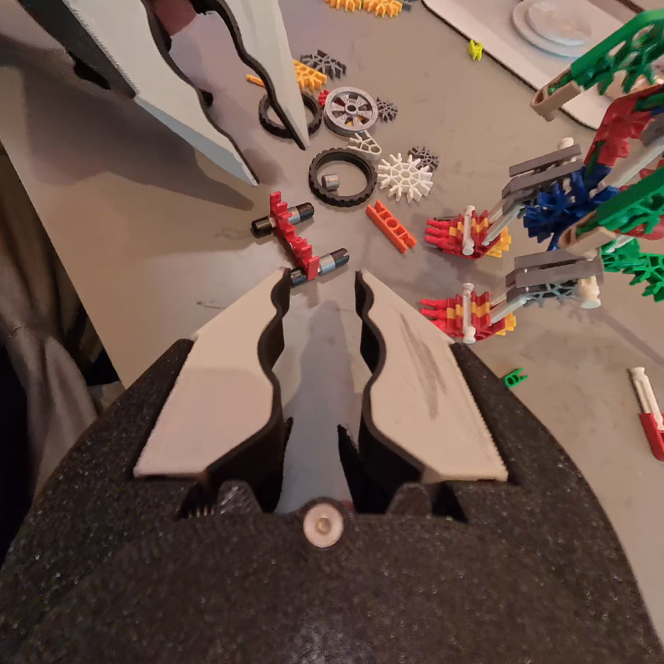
Between the point at (618,390) and the point at (225,434), which is nearer the lens? Format: JSON Answer: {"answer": "point at (225,434)"}
How far back from the lens is the point at (341,118) (inches)? Format: JSON Answer: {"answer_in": 9.0}
How far is the point at (17,363) from where the picture was taken (inches)? Format: JSON Answer: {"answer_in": 9.4}
